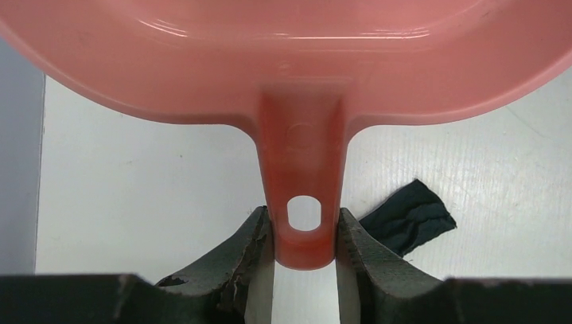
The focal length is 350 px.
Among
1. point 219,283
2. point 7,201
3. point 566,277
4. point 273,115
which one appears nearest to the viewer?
point 219,283

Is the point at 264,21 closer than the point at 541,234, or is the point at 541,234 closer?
the point at 264,21

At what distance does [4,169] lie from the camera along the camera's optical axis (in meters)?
0.365

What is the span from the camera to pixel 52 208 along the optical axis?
369 mm

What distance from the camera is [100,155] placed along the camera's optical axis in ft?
1.176

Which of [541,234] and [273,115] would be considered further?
[541,234]

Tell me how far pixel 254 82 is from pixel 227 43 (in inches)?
0.71

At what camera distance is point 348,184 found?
0.308 metres

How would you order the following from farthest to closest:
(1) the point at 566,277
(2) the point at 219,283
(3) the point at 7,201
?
(3) the point at 7,201 → (1) the point at 566,277 → (2) the point at 219,283

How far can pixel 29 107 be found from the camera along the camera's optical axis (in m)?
0.376

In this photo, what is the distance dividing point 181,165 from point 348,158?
15.9 cm

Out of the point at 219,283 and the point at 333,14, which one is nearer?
the point at 219,283

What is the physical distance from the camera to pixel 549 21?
0.272 feet

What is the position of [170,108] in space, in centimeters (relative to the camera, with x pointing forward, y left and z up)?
(9.8, 3.2, 1.5)

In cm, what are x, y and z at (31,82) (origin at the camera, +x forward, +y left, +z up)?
(37.7, 26.4, 8.2)

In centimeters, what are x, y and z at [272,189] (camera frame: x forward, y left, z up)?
(11.3, 0.4, -0.9)

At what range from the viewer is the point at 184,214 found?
0.339 m

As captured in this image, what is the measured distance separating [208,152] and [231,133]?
0.097 feet

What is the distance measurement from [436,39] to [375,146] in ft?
0.688

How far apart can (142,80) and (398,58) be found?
7.4cm

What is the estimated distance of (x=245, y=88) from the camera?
103 mm

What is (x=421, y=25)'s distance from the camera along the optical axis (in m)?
0.099

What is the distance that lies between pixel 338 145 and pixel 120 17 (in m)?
0.074
